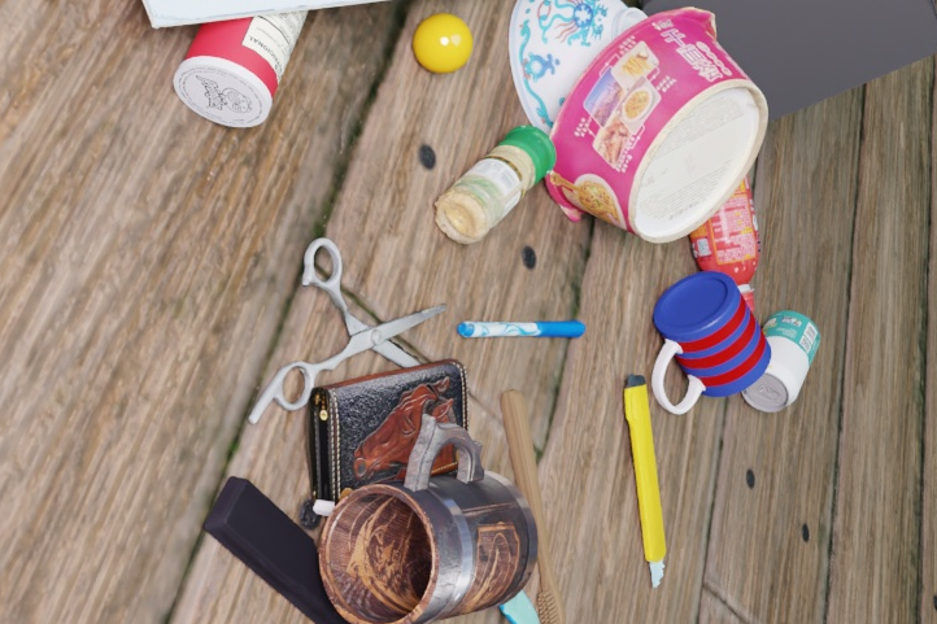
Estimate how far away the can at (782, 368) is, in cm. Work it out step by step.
Edge pixels: (800, 313), (760, 411)
Actual span ≈ 10.0 cm
Span in pixels = √((800 - 760)² + (411 - 313)²) = 106 px
Focal length ≈ 1190 px
Depth = focal length × actual span / span in pixels = 1190 × 10.0 / 106 = 112.3 cm
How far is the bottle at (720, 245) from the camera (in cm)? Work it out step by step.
Edge pixels: (737, 187), (755, 313)
Actual span ≈ 11.4 cm
Span in pixels = √((755 - 737)² + (313 - 187)²) = 127 px
Depth = focal length × actual span / span in pixels = 1190 × 11.4 / 127 = 106.8 cm
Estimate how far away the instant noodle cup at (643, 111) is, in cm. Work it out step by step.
Edge pixels: (713, 13), (558, 203)
Actual span ≈ 18.2 cm
Span in pixels = √((713 - 558)² + (203 - 13)²) = 245 px
Depth = focal length × actual span / span in pixels = 1190 × 18.2 / 245 = 88.4 cm
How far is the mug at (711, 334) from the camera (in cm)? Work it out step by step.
Edge pixels: (688, 275), (688, 411)
Actual span ≈ 11.3 cm
Span in pixels = 411 - 275 = 136 px
Depth = focal length × actual span / span in pixels = 1190 × 11.3 / 136 = 98.9 cm
